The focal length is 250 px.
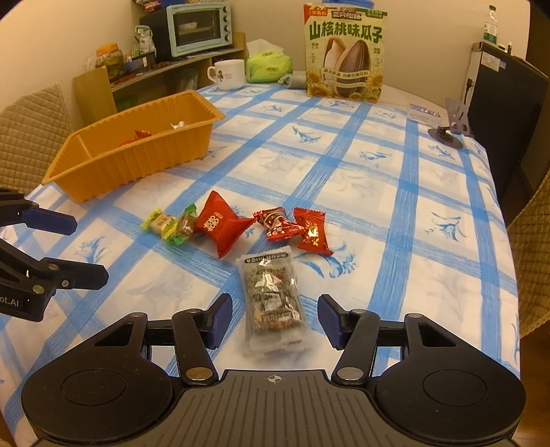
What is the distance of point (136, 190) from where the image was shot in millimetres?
308

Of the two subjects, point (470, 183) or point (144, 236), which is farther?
point (470, 183)

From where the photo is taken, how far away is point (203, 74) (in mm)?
1120

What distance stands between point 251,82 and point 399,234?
2.129ft

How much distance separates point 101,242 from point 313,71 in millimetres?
553

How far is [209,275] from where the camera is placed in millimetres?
218

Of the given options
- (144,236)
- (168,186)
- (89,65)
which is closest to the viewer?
(144,236)

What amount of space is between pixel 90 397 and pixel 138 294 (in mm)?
182

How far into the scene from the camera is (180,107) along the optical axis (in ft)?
1.404

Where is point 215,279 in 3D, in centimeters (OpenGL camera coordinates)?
(-5.1, -3.5, -21.5)

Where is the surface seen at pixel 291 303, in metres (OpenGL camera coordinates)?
(0.012, -0.046, -0.176)

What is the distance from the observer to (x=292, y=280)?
0.627 feet

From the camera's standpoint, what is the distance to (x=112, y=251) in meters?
0.237

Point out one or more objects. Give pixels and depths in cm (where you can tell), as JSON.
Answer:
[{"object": "large red packet", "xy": [221, 225], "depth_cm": 22.0}, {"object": "clear dark packet", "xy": [271, 303]}, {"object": "small stand", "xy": [453, 124], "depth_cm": 38.4}, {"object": "big sunflower-seed bag", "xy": [343, 51], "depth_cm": 45.9}, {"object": "toaster oven", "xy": [199, 29], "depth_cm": 98.6}, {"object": "white mug", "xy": [228, 74], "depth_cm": 57.8}]

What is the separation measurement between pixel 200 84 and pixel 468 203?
1.356 metres

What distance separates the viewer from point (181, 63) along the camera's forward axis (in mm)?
923

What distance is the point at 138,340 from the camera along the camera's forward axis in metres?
0.067

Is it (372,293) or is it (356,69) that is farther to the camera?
(356,69)
